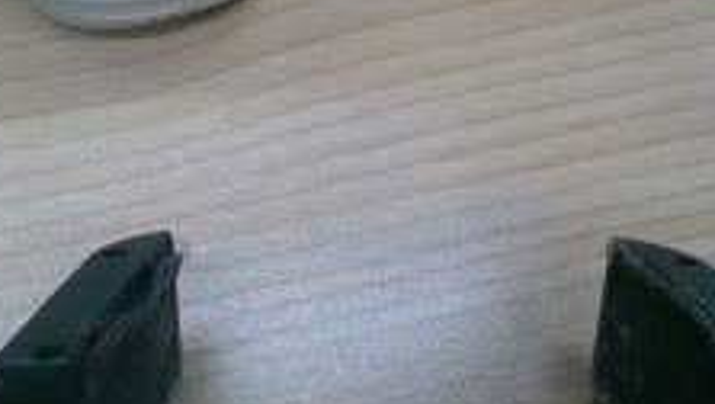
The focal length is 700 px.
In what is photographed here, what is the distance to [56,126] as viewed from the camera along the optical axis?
129 millimetres

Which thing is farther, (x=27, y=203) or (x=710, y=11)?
(x=710, y=11)

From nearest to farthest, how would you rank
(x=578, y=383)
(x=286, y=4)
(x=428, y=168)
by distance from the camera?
(x=578, y=383), (x=428, y=168), (x=286, y=4)

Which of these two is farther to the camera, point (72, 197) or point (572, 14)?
point (572, 14)

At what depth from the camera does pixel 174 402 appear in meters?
0.10

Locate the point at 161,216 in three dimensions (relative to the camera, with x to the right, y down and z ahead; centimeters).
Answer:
(-3.4, 0.3, 12.0)

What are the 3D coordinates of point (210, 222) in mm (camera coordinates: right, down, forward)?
(-26, 4, 119)

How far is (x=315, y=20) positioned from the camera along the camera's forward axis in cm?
14.8

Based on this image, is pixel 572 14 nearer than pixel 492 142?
No

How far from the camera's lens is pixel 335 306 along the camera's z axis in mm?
112

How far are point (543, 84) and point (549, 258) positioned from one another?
40 mm

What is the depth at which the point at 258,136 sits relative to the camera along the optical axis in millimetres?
131

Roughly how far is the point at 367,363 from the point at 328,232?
0.080ft

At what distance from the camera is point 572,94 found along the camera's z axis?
141mm

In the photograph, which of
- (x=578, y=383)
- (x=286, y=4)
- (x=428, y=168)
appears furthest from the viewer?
(x=286, y=4)

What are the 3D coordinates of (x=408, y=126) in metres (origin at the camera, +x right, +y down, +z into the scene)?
(0.010, -0.014, 0.134)

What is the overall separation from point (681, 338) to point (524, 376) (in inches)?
1.40

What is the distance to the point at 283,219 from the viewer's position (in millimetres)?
121

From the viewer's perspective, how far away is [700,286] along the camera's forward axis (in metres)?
0.08

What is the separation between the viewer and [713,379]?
0.07 m

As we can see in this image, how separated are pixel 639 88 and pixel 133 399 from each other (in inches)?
4.54

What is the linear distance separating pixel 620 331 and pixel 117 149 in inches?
3.56

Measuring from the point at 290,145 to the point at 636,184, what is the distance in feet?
0.21
